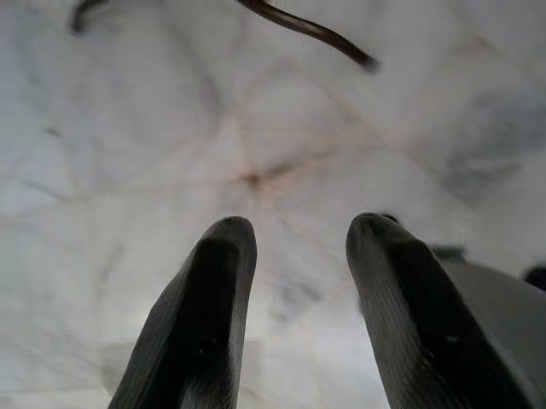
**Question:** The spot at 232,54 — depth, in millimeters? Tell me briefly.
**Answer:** The spot at 232,54 has a depth from the camera of 767 mm.

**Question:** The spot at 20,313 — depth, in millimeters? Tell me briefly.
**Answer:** The spot at 20,313 has a depth from the camera of 792 mm.

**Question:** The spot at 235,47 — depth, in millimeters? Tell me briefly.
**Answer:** The spot at 235,47 has a depth from the camera of 767 mm.

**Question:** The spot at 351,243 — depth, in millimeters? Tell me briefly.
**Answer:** The spot at 351,243 has a depth from the camera of 98 mm.

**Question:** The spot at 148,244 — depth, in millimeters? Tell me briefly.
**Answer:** The spot at 148,244 has a depth from the camera of 741 mm.

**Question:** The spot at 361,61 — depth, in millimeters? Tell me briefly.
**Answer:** The spot at 361,61 has a depth from the camera of 645 mm.

